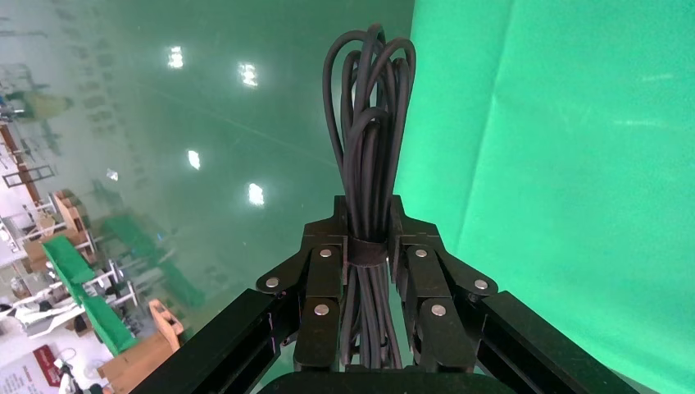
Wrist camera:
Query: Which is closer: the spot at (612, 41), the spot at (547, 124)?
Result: the spot at (612, 41)
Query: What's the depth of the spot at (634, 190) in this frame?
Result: about 35.7 centimetres
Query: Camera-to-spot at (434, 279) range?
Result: about 10.8 centimetres
